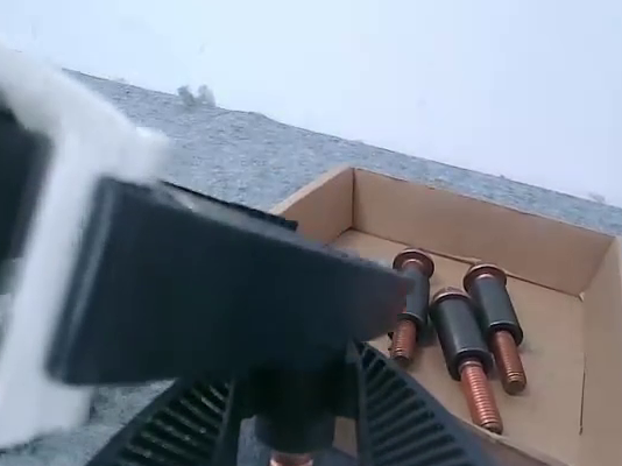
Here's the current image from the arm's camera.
How far apart, point to point, are pixel (262, 91) and pixel (374, 108)? Report lengths in cm. Use a full sentence. Answer: The segment joining pixel (262, 91) and pixel (374, 108) has a length of 11.0 centimetres.
If I drew a straight line from the black sleeve at (296, 411) to pixel (254, 2), how long would it be? Report lengths in cm. Use a full sentence. Answer: The Euclidean distance from the black sleeve at (296, 411) to pixel (254, 2) measures 41.9 centimetres.
distance from camera to pixel (588, 58)? Report lengths in cm. Use a full sentence. Answer: The estimated depth of pixel (588, 58) from the camera is 36.3 centimetres.
Between pixel (374, 108) and the black sleeve at (296, 411), what's closest to the camera? Use a full sentence. Answer: Weighing pixel (374, 108) against the black sleeve at (296, 411) for camera distance, the nearer is the black sleeve at (296, 411).
